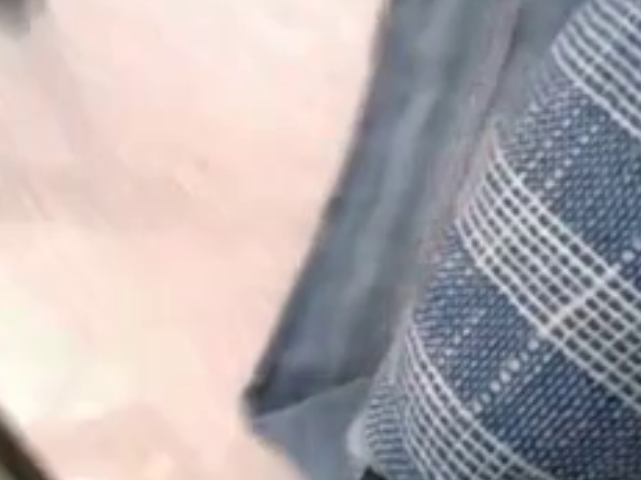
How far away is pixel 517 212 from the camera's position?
8.6 centimetres

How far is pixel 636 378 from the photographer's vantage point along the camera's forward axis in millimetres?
81

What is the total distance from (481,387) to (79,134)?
0.333 metres

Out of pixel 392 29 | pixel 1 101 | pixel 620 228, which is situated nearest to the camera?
pixel 620 228

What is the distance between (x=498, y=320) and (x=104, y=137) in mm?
319

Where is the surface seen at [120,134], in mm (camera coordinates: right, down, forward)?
(-81, -42, 375)

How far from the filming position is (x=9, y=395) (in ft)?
1.364

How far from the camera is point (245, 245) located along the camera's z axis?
334 millimetres

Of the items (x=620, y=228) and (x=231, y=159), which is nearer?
(x=620, y=228)

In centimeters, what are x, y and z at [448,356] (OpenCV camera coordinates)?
(1.2, 1.1, 8.6)

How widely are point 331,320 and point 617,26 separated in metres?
0.230

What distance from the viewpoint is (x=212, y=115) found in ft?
1.135

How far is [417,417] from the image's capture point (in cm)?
8.6

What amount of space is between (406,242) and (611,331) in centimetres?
21.2

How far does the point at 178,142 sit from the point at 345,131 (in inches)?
3.05

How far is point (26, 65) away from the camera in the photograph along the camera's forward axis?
0.411m

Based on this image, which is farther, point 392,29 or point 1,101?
point 1,101

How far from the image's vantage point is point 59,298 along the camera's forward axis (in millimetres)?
396

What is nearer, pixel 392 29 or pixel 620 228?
pixel 620 228

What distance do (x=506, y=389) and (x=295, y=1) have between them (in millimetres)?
262

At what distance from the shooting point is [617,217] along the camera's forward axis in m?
0.083

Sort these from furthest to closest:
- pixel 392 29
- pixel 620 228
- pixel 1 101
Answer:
pixel 1 101
pixel 392 29
pixel 620 228

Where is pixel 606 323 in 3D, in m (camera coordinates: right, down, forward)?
(0.026, 0.008, 0.081)
